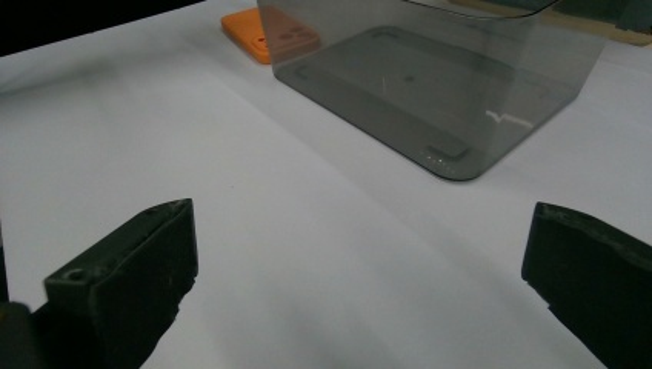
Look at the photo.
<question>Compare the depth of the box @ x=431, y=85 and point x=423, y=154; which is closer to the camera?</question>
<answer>The box @ x=431, y=85</answer>
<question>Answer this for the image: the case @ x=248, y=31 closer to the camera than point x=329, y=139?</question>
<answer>No</answer>
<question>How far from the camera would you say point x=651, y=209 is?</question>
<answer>182 mm</answer>
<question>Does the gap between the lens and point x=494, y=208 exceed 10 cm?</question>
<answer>Yes</answer>
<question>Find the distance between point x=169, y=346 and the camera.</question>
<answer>155 mm</answer>
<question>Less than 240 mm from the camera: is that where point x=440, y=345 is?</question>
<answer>Yes</answer>
